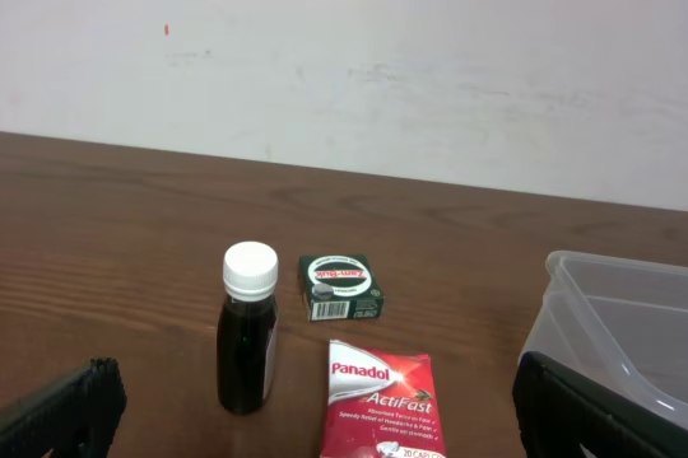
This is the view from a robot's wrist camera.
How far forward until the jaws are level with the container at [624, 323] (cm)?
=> 17.9 cm
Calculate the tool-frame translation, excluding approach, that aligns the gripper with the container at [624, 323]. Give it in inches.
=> right: 9.5 in, down: 5.1 in
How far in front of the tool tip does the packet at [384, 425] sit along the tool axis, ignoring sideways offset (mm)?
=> 90 mm
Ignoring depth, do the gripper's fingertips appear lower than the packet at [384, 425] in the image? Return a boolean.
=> false
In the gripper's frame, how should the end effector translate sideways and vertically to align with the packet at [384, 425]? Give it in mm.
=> right: 43 mm, down: 130 mm
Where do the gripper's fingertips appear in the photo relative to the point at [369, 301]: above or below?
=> below
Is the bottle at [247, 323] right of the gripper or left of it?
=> left
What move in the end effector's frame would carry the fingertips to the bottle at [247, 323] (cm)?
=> left: 3.3 cm, down: 7.5 cm, forward: 11.2 cm
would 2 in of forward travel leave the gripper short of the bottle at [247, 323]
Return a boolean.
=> true
